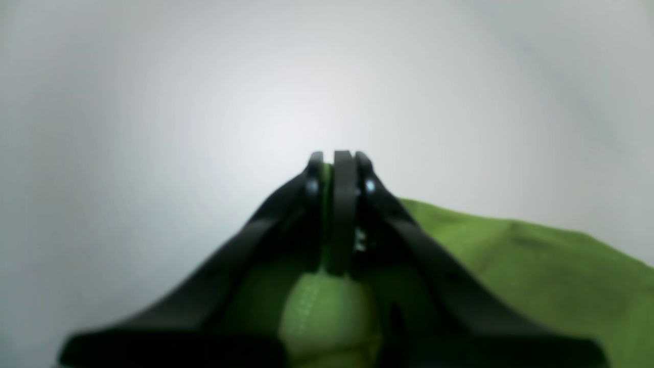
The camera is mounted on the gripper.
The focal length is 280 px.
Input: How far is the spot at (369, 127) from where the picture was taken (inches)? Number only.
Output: 5.5
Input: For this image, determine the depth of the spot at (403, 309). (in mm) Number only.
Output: 73
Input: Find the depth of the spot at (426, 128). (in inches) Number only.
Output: 5.7
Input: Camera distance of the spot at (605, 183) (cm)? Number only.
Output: 15.4
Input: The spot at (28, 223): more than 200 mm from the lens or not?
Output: no
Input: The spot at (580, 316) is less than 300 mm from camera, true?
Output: yes
